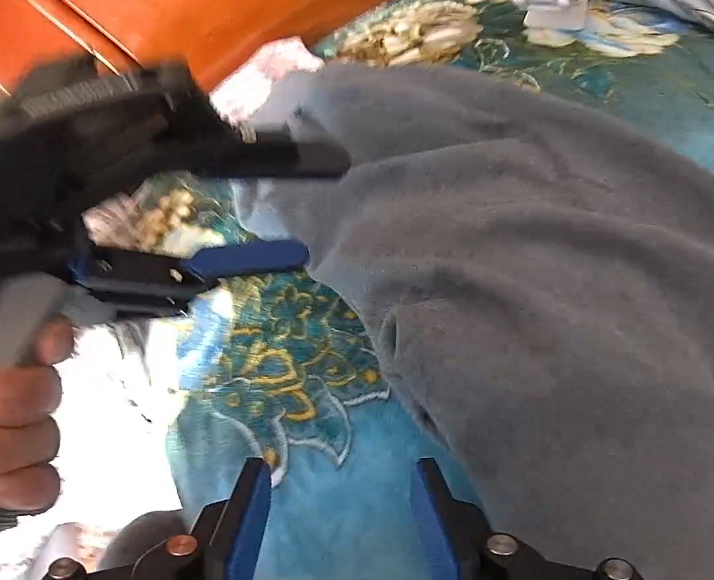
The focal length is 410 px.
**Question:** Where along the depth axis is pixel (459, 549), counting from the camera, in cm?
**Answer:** 6.8 centimetres

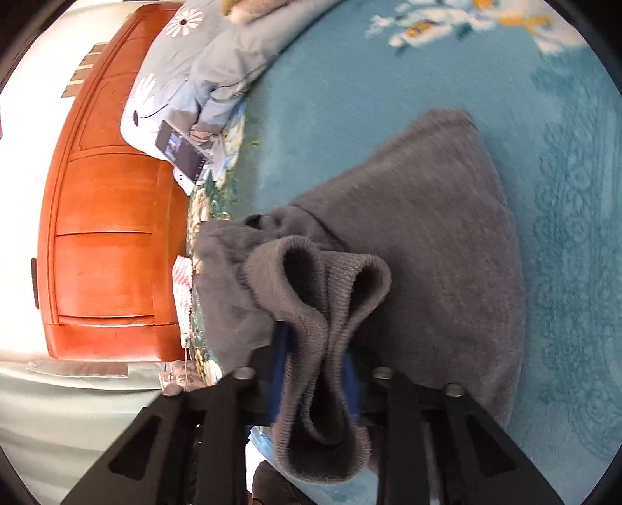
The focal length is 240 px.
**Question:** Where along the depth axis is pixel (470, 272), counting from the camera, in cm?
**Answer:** 8.7 centimetres

